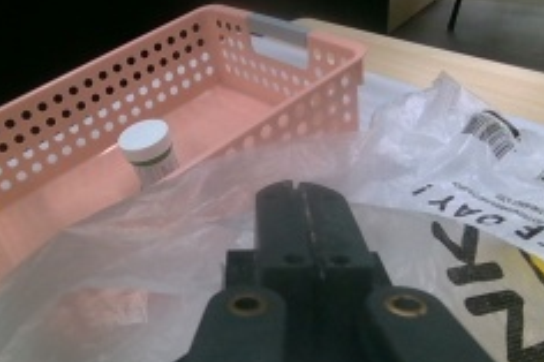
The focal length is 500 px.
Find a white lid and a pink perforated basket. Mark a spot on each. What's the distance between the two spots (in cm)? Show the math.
White lid: pixel (144, 139), depth ≈ 38.1 cm
Pink perforated basket: pixel (26, 169), depth ≈ 43.8 cm
Difference across the image ≈ 11.7 cm
Depth difference = 43.8 - 38.1 = 5.7 cm
Straight-line distance = √(difference across the image² + depth difference²) = √(11.7² + 5.7²) = 13.0 cm
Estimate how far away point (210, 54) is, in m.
0.517
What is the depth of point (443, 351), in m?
0.062
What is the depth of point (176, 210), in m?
0.299
